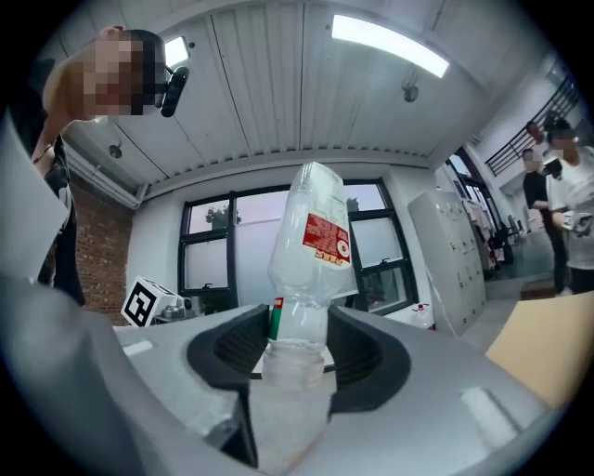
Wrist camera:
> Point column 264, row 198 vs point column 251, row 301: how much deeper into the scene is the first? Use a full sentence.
Subtracting the depth of point column 251, row 301 from that of point column 264, row 198 gives 0.45 m.
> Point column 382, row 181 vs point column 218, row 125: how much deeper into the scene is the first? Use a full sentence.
Subtracting the depth of point column 218, row 125 from that of point column 382, row 181 gives 0.94 m.
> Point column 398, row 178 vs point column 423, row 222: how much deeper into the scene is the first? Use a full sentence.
Subtracting the depth of point column 423, row 222 from that of point column 398, row 178 gives 0.46 m.
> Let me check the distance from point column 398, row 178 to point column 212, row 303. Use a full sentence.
Point column 212, row 303 lies at a distance from point column 398, row 178 of about 3.59 m.
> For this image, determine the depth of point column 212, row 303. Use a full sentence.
The distance between the lens and point column 212, row 303 is 1.79 m.
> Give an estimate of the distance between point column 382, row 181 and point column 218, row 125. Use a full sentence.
A string stretched from point column 382, row 181 to point column 218, row 125 would measure 2.74 m.
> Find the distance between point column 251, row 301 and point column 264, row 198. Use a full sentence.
The Euclidean distance from point column 251, row 301 to point column 264, row 198 measures 1.60 m.
